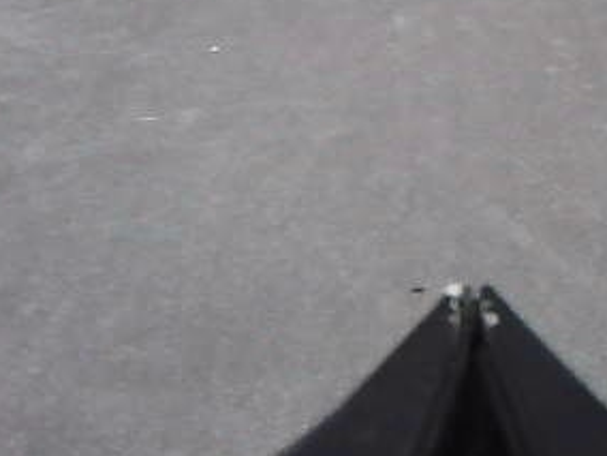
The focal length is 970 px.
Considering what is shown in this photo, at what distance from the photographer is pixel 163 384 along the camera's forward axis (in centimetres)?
30.3

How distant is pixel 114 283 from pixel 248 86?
12.6cm

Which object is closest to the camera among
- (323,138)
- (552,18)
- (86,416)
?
(86,416)

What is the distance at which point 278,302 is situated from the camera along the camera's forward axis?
1.056ft

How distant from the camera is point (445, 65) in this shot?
422mm

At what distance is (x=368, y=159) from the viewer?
375 millimetres

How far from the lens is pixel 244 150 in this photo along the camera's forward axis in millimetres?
395

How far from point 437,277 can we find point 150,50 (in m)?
0.22

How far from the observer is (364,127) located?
39.3 cm

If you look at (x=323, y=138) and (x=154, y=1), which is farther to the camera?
(x=154, y=1)

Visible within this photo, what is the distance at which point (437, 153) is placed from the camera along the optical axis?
37.1cm

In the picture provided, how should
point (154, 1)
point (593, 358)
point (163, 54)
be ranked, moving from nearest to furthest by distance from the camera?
point (593, 358) < point (163, 54) < point (154, 1)

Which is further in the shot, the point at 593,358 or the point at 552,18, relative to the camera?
the point at 552,18

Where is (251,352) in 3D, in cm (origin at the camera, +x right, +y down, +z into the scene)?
(-1.5, 3.7, 30.7)

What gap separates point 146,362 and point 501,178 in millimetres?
137

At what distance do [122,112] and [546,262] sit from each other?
206 mm

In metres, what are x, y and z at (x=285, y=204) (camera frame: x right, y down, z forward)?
(-0.007, -0.009, 0.362)

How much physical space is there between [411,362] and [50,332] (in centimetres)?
24.1

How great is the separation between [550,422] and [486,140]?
11.39 inches

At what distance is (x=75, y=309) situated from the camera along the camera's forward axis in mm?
337

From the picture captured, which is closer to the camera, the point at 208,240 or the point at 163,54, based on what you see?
the point at 208,240

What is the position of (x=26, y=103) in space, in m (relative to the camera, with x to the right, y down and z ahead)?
(-0.120, -0.056, 0.451)

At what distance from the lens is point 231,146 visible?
39.7 cm
